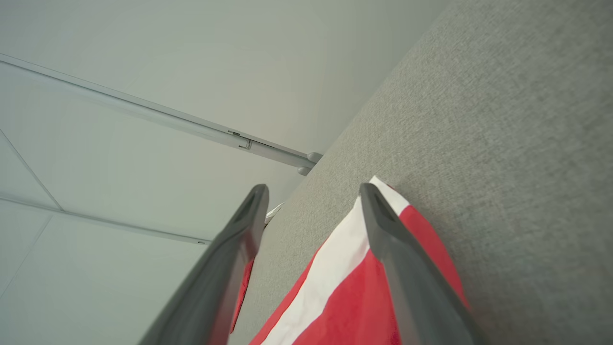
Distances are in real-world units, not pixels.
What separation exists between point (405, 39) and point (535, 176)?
44.5cm

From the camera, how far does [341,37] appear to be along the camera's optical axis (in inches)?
17.93

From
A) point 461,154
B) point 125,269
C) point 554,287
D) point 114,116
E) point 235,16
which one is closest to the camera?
point 554,287

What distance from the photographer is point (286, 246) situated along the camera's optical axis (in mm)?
337

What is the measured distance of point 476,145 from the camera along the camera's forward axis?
0.126 meters

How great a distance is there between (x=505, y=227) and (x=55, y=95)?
867 mm

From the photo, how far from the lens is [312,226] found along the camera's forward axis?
0.279 meters

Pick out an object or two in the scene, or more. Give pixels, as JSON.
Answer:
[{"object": "striped cloth", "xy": [335, 287]}]

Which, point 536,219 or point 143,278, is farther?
point 143,278

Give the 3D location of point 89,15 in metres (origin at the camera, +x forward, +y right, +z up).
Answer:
(0.422, -0.408, 0.294)

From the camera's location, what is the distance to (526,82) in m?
0.112

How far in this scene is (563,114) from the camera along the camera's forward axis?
94 mm

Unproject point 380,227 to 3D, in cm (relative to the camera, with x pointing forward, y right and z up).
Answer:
(8.0, 2.5, -1.9)

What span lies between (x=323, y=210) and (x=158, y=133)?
24.18 inches

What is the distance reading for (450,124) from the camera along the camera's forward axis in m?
0.146

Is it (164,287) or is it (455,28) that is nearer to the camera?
(455,28)

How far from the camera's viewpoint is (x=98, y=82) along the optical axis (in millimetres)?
539

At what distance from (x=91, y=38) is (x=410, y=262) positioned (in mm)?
677
